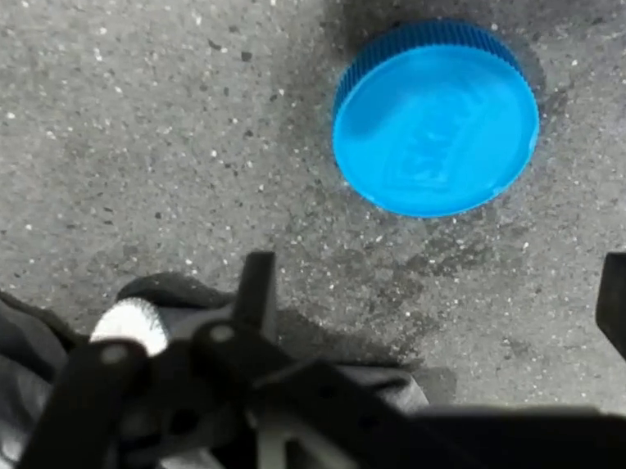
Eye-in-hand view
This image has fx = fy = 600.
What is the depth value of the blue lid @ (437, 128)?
209mm
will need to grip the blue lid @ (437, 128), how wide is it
71mm
